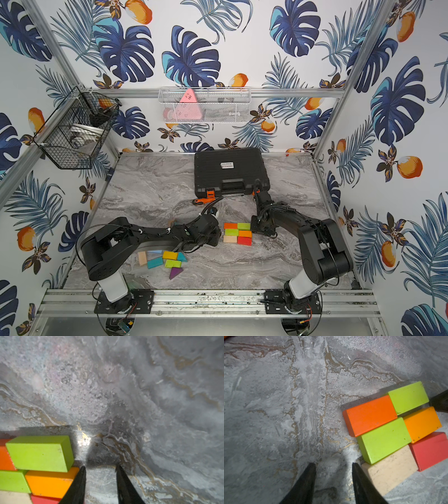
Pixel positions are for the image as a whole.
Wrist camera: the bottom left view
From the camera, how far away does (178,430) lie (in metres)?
0.082

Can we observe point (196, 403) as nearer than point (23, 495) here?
Yes

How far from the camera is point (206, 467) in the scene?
9.2 cm

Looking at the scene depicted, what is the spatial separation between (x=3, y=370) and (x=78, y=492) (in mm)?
113

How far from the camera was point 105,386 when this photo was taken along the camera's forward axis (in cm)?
7.3

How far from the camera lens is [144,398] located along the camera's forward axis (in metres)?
0.075

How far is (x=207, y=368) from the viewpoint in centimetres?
6.7

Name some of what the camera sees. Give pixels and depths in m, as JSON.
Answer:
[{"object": "orange block", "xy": [49, 481], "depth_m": 0.091}]

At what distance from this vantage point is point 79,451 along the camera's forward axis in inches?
3.70

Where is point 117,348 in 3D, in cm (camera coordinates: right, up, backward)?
(0.4, 4.6, -6.5)

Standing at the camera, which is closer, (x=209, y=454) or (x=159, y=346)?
(x=159, y=346)

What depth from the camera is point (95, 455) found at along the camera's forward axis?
3.72 inches

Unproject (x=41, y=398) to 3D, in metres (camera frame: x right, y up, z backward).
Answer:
(-0.064, 0.018, -0.077)

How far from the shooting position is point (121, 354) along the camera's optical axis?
0.216 ft

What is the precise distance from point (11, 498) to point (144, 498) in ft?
0.534

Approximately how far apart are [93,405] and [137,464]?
0.067m

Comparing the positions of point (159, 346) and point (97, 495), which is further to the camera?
point (97, 495)

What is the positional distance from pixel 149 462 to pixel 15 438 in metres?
0.134
